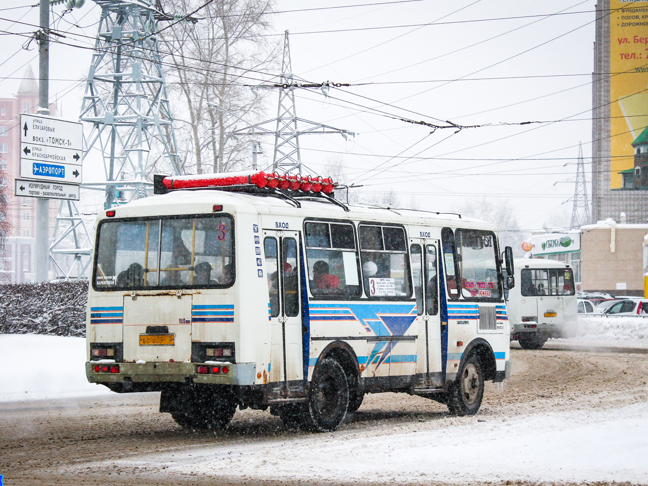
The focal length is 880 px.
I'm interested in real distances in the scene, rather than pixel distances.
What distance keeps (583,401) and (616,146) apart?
6899 cm

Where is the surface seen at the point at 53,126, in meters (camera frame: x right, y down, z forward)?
(-6.35, -2.73, 20.56)

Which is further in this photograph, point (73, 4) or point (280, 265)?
point (73, 4)

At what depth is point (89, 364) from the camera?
417 inches

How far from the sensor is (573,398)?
15.2 metres

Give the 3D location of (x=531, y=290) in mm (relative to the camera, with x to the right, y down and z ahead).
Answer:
(7441, 1708, 31872)

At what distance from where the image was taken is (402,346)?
12.6m

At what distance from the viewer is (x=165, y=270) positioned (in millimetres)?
10393

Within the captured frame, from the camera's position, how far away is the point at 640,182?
3145 inches

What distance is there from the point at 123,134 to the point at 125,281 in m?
33.5

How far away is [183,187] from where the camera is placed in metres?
11.7

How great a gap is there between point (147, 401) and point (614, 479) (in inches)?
370

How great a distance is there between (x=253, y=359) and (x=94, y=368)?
211 cm

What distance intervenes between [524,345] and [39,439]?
25.2 metres

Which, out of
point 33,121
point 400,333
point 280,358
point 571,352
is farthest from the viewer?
point 571,352

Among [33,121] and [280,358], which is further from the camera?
[33,121]

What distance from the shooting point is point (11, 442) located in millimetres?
9765

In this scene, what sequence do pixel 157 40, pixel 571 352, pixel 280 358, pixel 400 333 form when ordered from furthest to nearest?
pixel 157 40 → pixel 571 352 → pixel 400 333 → pixel 280 358

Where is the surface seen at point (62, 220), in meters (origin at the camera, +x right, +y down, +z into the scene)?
(-10.35, -0.90, 34.56)

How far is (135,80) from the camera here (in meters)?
32.2

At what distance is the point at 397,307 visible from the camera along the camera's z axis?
12.6 m

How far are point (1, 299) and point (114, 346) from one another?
11.0 m

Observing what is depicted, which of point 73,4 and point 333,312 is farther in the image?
point 73,4
